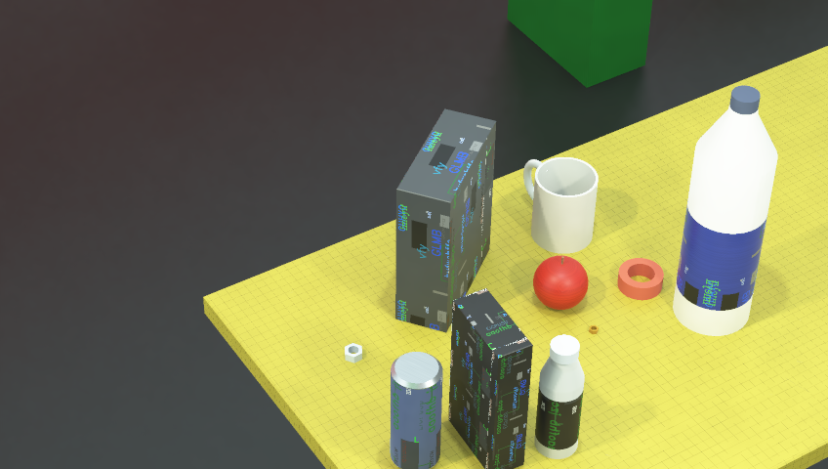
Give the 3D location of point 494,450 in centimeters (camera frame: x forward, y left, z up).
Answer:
(191.3, -8.3, -22.4)

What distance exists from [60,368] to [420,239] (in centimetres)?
115.5

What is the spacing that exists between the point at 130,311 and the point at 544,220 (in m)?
1.123

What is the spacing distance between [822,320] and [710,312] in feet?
0.471

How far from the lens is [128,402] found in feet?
9.662

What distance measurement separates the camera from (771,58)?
144.35 inches

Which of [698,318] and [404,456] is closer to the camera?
[404,456]

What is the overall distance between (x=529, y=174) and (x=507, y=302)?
0.601ft

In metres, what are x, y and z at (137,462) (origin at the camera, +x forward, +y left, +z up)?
(2.849, 0.427, -0.352)

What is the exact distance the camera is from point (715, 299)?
2.067 metres

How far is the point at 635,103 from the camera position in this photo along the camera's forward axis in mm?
3551

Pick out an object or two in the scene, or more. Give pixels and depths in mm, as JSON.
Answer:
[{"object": "box", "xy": [489, 380], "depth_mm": 1860}]

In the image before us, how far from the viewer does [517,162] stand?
341.0 cm

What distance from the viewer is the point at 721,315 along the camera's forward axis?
208.2 cm

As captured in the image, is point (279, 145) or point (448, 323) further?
point (279, 145)

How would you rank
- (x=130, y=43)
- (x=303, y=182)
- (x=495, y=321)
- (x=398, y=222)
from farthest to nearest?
(x=130, y=43)
(x=303, y=182)
(x=398, y=222)
(x=495, y=321)

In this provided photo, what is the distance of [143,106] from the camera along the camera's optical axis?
3524 millimetres

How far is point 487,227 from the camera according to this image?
217.1 centimetres
